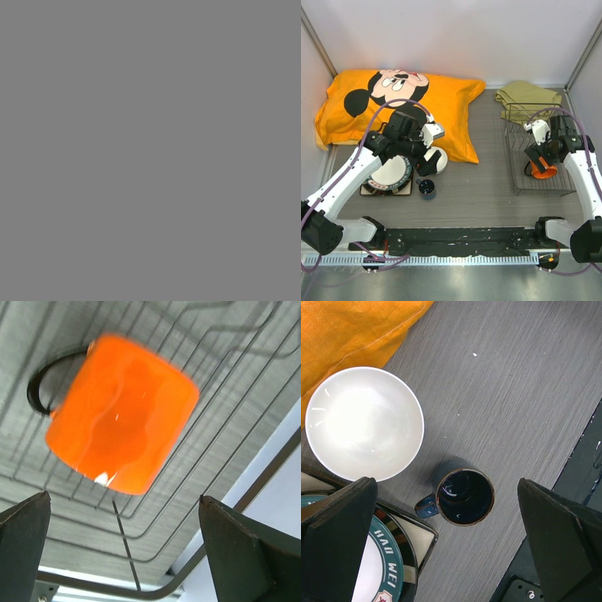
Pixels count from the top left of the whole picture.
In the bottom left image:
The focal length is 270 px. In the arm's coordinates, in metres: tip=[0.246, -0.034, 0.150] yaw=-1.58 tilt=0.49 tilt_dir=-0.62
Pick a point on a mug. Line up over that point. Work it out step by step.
Mug: pixel (121, 431)
Where the gripper would land: (108, 468)
Offset right in the picture ≈ 0.010 m
Offset up in the picture ≈ 0.023 m
Picture right, in the arm's axes = (cos(yaw), sin(yaw)) = (cos(-1.58), sin(-1.58)) = (-0.009, -1.000)
Picture up, in the arm's axes = (-sin(yaw), cos(yaw)) = (1.000, -0.009)
Move = offset right × picture right + offset up × picture up = 0.010 × (-0.009, -1.000) + 0.023 × (1.000, -0.009) = (0.023, -0.010) m
Target = tip + move = (0.246, -0.034) + (0.023, -0.010) = (0.269, -0.044) m
Length of the move = √(0.023² + (-0.010)²) = 0.025 m
Lined up already (within 0.02 m)? 0.025 ≥ 0.02, so no
